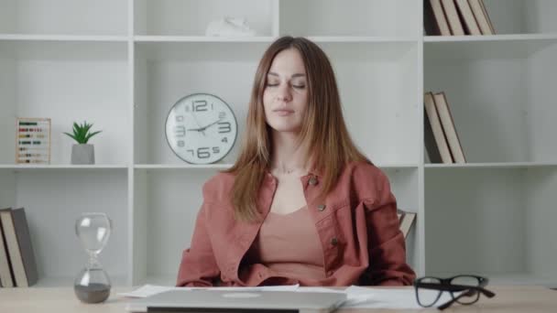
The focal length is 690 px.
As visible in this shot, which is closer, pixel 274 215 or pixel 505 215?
pixel 274 215

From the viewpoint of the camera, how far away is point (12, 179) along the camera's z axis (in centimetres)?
284

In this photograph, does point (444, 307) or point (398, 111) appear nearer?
point (444, 307)

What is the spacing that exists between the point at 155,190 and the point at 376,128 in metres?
0.97

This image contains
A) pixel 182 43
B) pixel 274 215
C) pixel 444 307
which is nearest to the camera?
pixel 444 307

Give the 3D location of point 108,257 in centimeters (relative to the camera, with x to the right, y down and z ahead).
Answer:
(-71, 42, 290)

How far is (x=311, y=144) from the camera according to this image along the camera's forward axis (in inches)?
74.7

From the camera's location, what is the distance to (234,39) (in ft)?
8.25

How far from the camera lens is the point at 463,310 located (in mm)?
1108

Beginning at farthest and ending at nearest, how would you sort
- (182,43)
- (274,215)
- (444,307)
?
(182,43) > (274,215) > (444,307)

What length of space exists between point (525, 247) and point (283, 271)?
1585mm

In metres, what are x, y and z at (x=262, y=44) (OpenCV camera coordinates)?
(-0.06, -0.42, 2.58)

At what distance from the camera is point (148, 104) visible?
2914mm

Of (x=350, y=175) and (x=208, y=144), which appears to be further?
(x=208, y=144)

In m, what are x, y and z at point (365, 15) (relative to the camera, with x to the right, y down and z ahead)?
(0.37, -0.60, 2.93)

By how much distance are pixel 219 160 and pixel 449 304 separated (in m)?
1.72

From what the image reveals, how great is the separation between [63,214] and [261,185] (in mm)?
1353

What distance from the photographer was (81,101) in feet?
9.52

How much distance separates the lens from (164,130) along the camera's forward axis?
292 centimetres

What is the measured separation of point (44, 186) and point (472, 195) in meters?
1.81

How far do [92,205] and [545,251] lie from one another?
1870 millimetres

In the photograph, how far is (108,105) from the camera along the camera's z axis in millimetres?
2904

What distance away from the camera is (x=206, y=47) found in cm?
263
